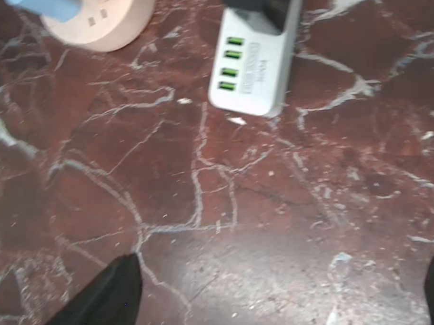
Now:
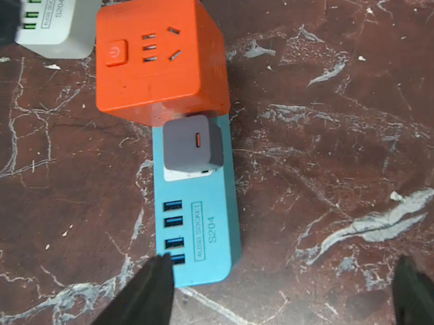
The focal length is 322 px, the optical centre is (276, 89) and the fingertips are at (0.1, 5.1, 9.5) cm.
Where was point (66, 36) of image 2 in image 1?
[270, 107]
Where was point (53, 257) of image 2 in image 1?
out of view
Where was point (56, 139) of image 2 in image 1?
[242, 203]
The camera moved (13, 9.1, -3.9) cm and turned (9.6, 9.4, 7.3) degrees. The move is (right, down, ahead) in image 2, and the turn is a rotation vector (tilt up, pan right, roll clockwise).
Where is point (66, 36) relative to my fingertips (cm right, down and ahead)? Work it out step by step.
In image 1: (270, 107)
Lens distortion: small
Without the rotation = (270, 107) rotated by (-9.6, -9.4, -7.3) degrees = (222, 167)
Shift in x = 222 - 66 = 156 px
Pixels from centre = 222 - 276 = -54 px
Depth = (focal length * move right - pixels from centre * move ahead) / shift = (322 * 13 - (-54) * (-3.9)) / 156 = (4186 - 210.6) / 156 = 3975.4 / 156 = 25.5 cm
Right of the camera ~ -16.7 cm
Down from the camera ~ -3.9 cm
From the fingertips = (right, down, depth) - fingertips = (-16.7, -3.9, 25.5) - (0.1, 5.1, 9.5) = (-16.8, -9.0, 16.0) cm
Is that point where the fingertips would close? no
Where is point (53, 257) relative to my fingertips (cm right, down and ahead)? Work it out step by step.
In image 1: out of view, so can't triangulate
Estimated depth ~ 24.5 cm
Right of the camera ~ -17.0 cm
Down from the camera ~ 11.9 cm
From the fingertips = (right, down, depth) - fingertips = (-17.0, 11.9, 24.5) - (0.1, 5.1, 9.5) = (-17.1, 6.8, 15.0) cm
Is that point where the fingertips would close? no
